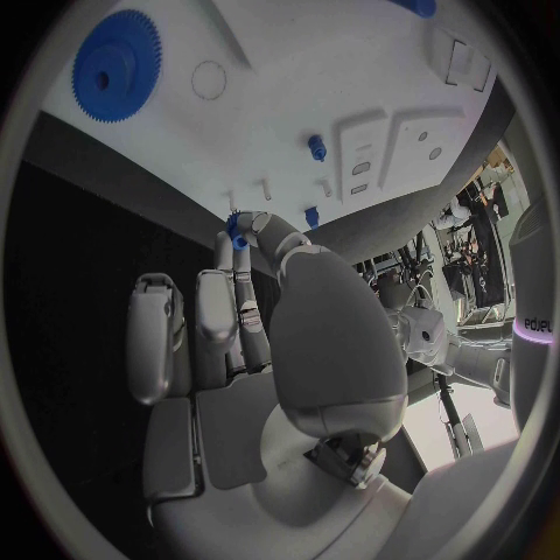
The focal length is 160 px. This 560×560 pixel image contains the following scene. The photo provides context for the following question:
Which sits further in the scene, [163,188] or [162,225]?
[162,225]

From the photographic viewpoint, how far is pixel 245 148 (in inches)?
4.53

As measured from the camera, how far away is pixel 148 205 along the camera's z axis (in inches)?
5.29

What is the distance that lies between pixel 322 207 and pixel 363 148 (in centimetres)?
10.1

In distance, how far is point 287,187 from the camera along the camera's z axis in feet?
0.56

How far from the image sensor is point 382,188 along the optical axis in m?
0.19

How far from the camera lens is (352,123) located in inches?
3.99

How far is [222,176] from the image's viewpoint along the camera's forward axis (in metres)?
0.14

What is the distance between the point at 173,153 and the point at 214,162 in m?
0.04

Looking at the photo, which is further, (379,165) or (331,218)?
(331,218)

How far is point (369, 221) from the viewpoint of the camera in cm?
30.2

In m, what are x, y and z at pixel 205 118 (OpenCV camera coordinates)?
(-0.050, -0.092, 0.082)

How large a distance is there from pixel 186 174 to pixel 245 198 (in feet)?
0.24

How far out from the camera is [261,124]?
98mm

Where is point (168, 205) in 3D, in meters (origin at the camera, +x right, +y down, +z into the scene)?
(-0.124, -0.068, 0.147)

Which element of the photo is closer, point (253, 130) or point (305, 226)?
point (253, 130)

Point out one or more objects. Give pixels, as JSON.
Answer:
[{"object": "gear", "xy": [117, 64]}]

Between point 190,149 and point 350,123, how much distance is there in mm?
137
